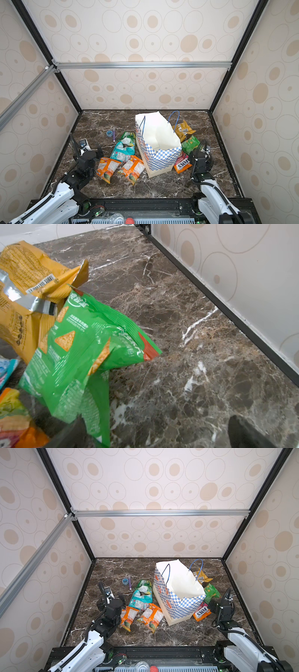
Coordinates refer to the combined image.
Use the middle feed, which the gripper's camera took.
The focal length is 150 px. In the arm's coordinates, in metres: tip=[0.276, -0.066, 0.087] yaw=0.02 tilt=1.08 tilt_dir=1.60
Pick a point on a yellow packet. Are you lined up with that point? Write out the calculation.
Yellow packet: at (20, 300)
Where the gripper would land if it went straight down: (157, 434)
Offset right in the picture ≈ -0.164 m
Offset up in the picture ≈ 0.128 m
Picture right, in the arm's axes = (cos(yaw), sin(yaw)) = (cos(0.02), sin(0.02)) = (1.000, 0.020)
Picture up, in the arm's axes = (-sin(yaw), cos(yaw)) = (-0.020, 1.000)
Move = offset right × picture right + offset up × picture up = -0.164 × (1.000, 0.020) + 0.128 × (-0.020, 1.000) = (-0.167, 0.125) m
New position = tip + move = (0.276, -0.066) + (-0.167, 0.125) = (0.109, 0.059) m
Distance to move = √((-0.167)² + 0.125²) = 0.209 m
Lined up (within 0.02 m)? 0.209 ≥ 0.02, so no
